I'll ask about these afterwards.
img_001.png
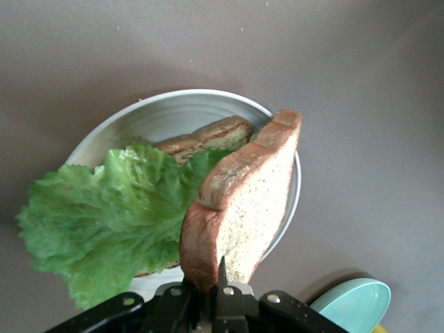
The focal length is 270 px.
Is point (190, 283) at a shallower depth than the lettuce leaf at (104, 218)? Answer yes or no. Yes.
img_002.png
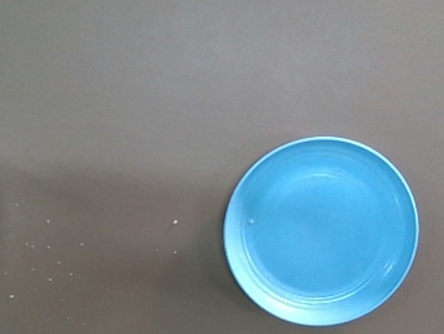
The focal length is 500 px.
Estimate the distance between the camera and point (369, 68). 51.5 cm.
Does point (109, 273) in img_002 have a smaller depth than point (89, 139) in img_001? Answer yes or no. No.
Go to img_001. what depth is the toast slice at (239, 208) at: 14.3 cm.
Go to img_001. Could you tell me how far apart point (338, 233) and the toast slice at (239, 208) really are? 26.4 cm.
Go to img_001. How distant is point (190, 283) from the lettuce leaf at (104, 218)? 6.5 cm.
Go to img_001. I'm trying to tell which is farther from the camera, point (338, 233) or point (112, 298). Point (338, 233).
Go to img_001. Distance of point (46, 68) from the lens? 15.9 cm.
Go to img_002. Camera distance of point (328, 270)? 53.2 cm.
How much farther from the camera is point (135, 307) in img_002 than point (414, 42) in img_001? 28.5 cm.
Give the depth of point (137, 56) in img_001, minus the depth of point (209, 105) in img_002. -34.4 cm.
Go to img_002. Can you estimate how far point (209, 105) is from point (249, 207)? 11.2 cm.
